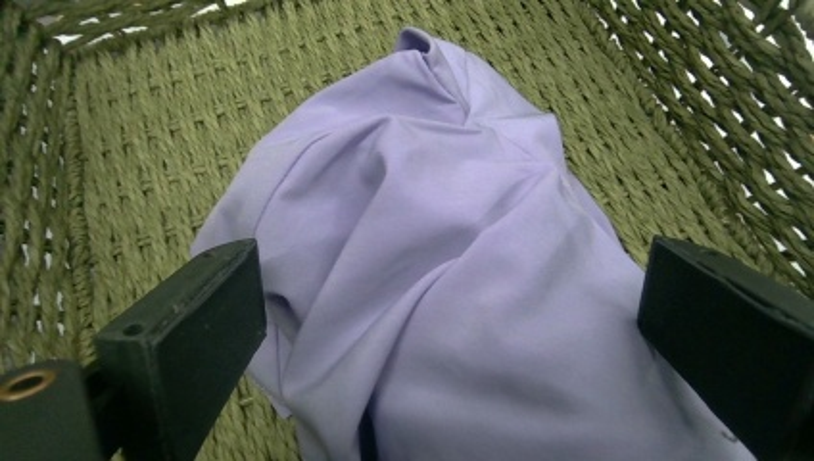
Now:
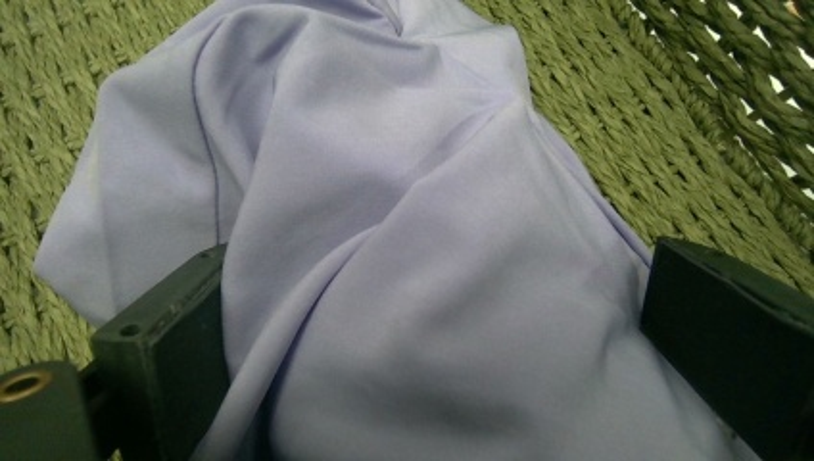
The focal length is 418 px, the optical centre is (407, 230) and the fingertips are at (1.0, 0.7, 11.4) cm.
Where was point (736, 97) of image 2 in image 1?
[738, 182]
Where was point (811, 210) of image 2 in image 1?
[797, 280]
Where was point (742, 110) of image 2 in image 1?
[742, 193]
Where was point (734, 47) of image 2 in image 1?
[736, 144]
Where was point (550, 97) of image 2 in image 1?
[585, 167]
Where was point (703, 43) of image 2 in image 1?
[712, 137]
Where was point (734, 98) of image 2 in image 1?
[736, 183]
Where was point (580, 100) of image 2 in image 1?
[610, 172]
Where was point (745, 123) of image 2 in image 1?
[745, 204]
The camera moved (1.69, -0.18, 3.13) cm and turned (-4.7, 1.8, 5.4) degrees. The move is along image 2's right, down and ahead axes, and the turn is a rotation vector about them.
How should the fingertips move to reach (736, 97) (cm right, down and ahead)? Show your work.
Same point in image 1: (738, 182)
Lens distortion: small
Without the rotation = (738, 182) rotated by (4.7, -1.8, -5.4) degrees = (715, 118)
Parallax in x = 715 - 736 = -21 px
Pixels from centre = 715 - 407 = 308 px
Depth = (focal length · move right - pixels from centre · move ahead) / parallax = (418 · 1.69 - 308 · 3.13) / (-21) = (706.42 - 964.04) / (-21) = -257.62 / (-21) = 12.3 cm
Right of the camera = (x - centre x) · depth / focal length = (736 - 407) · 12.3 / 418 = 9.7 cm
Down from the camera = (y - centre y) · depth / focal length = (97 - 230) · 12.3 / 418 = -3.9 cm
Offset = (right, down, depth) - fingertips = (9.7, -3.9, 12.3) - (1.0, 0.7, 11.4) = (8.7, -4.6, 0.9) cm
Between the fingers? no
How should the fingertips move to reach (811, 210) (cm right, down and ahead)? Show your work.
Same point in image 1: (797, 280)
Lens distortion: small
Without the rotation = (797, 280) rotated by (4.7, -1.8, -5.4) degrees = (773, 210)
Parallax in x = 773 - 811 = -38 px
Pixels from centre = 773 - 407 = 366 px
Depth = (focal length · move right - pixels from centre · move ahead) / parallax = (418 · 1.69 - 366 · 3.13) / (-38) = (706.42 - 1145.58) / (-38) = -439.16 / (-38) = 11.6 cm
Right of the camera = (x - centre x) · depth / focal length = (811 - 407) · 11.6 / 418 = 11.2 cm
Down from the camera = (y - centre y) · depth / focal length = (210 - 230) · 11.6 / 418 = -0.6 cm
Offset = (right, down, depth) - fingertips = (11.2, -0.6, 11.6) - (1.0, 0.7, 11.4) = (10.2, -1.3, 0.2) cm
Between the fingers? no
